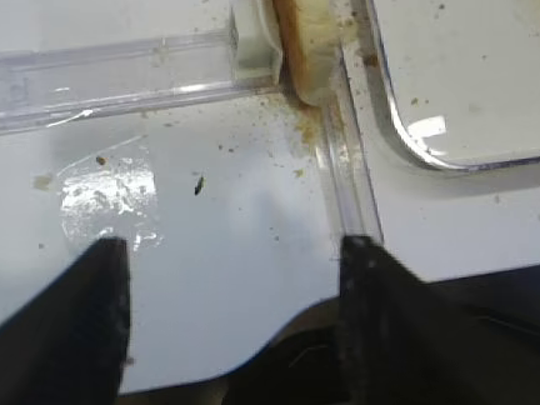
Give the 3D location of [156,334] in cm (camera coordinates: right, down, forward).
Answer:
(-5.0, 5.7, 27.4)

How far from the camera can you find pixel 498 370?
75 mm

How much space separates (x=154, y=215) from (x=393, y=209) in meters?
0.111

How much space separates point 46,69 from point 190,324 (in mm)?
140

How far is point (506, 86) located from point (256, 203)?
0.444 feet

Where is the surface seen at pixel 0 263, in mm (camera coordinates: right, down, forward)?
(-120, 27, 272)

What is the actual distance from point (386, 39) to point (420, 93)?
3.2cm

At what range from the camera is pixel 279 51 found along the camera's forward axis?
0.822ft

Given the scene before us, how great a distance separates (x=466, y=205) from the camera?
295 millimetres

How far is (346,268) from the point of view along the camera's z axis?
114 mm

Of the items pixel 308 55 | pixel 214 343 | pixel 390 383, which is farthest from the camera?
pixel 214 343

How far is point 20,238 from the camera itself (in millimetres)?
275

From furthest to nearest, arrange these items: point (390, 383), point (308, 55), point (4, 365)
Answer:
point (308, 55), point (390, 383), point (4, 365)

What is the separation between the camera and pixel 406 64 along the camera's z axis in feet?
0.992

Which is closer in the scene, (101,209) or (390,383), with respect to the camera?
(390,383)

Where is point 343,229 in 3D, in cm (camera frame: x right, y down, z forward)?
(3.4, 1.2, 28.8)

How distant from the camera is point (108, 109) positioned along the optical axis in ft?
0.946

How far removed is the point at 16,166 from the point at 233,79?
0.362ft

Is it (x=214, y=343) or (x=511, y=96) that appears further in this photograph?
(x=511, y=96)

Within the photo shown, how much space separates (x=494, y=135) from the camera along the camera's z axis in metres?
0.300

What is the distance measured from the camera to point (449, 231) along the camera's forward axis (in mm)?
292

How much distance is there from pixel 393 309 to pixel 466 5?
26.0 cm

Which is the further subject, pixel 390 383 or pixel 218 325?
pixel 218 325
